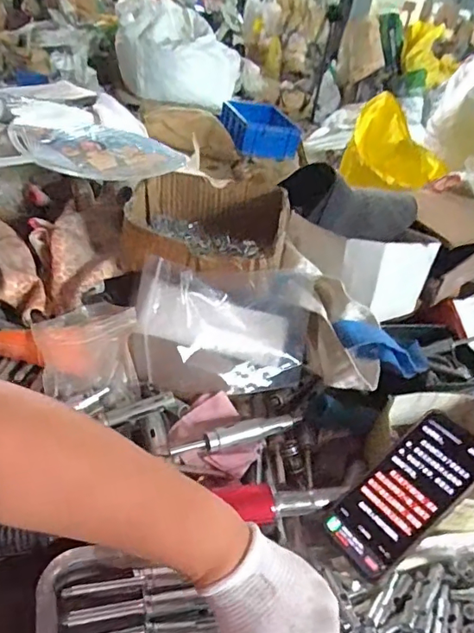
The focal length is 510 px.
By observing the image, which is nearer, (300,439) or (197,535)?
(197,535)

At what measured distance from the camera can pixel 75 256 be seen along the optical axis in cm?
55.6

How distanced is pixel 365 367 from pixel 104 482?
1.153 feet

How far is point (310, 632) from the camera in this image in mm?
304

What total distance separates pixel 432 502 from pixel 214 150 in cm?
204.7

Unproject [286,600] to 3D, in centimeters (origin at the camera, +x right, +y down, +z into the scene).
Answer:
(3.2, 18.3, 31.1)

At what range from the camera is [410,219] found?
740 millimetres

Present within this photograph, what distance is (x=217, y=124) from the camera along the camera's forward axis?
2192mm

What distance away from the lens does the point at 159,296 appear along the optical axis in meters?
0.53

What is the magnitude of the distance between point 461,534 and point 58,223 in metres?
0.52

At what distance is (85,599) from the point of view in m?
0.39

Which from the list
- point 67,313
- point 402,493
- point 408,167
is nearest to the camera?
point 402,493

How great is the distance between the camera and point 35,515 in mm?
318

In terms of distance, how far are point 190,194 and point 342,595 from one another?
48.3 centimetres

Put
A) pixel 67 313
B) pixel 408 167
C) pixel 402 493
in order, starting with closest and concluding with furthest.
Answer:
pixel 402 493, pixel 67 313, pixel 408 167

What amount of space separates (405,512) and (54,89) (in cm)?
158.3

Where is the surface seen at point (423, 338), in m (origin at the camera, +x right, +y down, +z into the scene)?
(0.278, 0.038, 0.769)

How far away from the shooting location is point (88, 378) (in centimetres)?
55.7

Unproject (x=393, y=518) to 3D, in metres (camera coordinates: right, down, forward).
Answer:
(0.141, 0.184, 0.446)

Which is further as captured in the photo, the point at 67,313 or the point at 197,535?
the point at 67,313

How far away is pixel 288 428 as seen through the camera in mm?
560

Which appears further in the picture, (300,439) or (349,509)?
(300,439)

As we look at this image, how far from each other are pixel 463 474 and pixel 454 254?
0.36 metres
